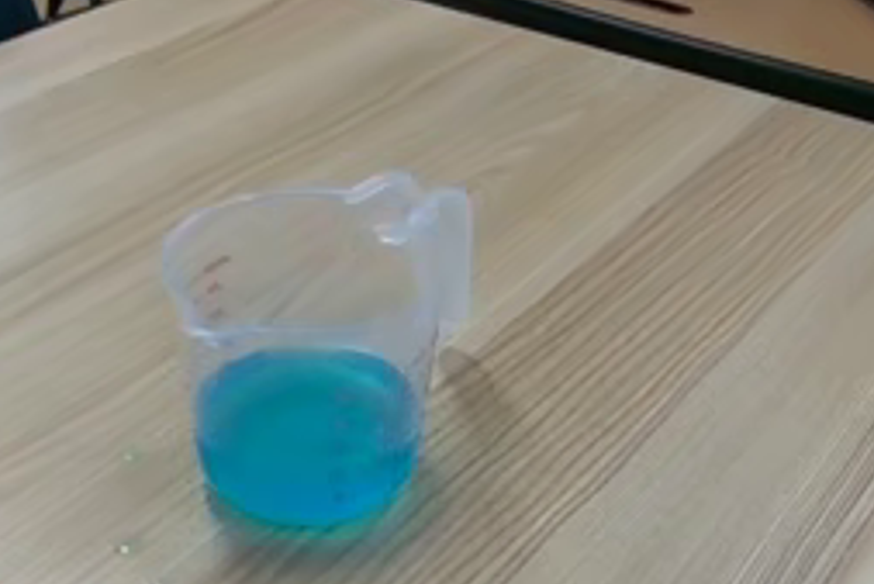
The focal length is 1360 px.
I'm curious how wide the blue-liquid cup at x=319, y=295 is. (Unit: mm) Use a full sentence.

From the image, the width of the blue-liquid cup at x=319, y=295 is estimated at 79 mm.

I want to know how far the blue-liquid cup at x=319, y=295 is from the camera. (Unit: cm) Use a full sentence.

Relative to the camera, the blue-liquid cup at x=319, y=295 sits at a depth of 48 cm.

